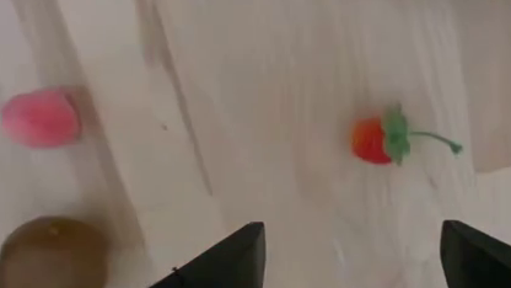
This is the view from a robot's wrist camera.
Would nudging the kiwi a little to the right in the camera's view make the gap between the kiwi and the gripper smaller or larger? smaller
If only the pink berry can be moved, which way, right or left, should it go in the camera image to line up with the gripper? right
